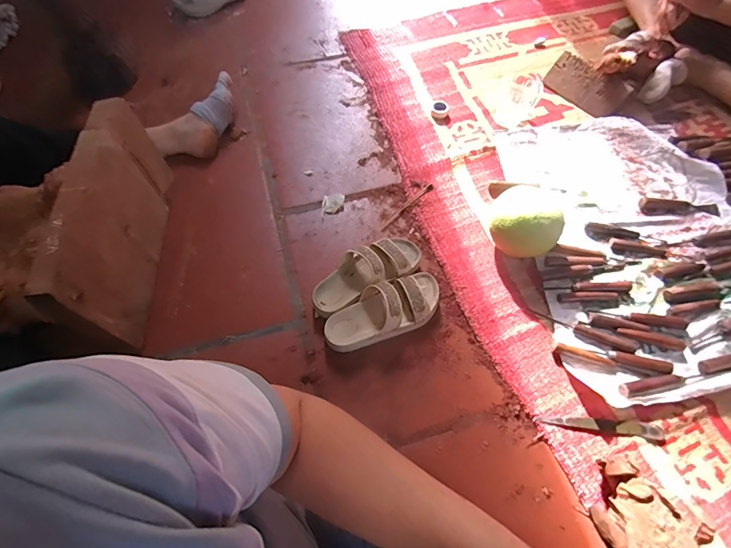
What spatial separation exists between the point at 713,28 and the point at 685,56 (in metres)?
0.100

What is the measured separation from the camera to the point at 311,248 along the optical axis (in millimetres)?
825

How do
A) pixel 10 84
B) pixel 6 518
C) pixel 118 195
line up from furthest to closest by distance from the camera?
pixel 10 84
pixel 118 195
pixel 6 518

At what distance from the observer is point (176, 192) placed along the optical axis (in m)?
0.864

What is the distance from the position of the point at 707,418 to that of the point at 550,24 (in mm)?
1114

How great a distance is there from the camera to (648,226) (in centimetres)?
84.0

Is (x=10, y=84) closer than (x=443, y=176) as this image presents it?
No

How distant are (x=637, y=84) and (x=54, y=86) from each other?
1479mm

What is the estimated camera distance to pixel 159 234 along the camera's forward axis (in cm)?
78.7

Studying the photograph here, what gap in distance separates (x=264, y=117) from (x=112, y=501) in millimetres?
1007

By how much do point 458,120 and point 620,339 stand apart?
61.6cm

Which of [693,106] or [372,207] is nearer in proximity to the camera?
[372,207]

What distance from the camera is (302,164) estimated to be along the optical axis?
3.049 feet

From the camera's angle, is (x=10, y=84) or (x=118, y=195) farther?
(x=10, y=84)

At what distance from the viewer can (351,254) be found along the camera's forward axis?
0.762 meters

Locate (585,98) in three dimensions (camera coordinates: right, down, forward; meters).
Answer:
(0.559, -0.444, 1.015)

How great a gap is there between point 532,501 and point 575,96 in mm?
946

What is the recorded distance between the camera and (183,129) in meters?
0.904

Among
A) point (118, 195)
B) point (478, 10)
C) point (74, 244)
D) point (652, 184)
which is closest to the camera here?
point (74, 244)

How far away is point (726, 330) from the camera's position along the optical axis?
0.722 m

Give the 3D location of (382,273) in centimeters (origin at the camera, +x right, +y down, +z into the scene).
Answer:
(3.2, -0.1, 73.9)

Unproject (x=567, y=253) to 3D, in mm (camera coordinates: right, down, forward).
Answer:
(401, -40, 793)

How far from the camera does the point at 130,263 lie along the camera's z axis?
2.261 feet
